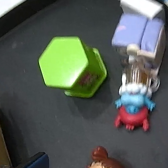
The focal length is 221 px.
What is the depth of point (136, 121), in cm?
19.1
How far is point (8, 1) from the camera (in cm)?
32.8
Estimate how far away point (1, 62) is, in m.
0.274
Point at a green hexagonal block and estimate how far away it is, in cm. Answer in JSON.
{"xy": [71, 66], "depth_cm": 18.2}
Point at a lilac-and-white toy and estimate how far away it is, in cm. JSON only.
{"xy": [140, 31], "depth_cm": 18.7}
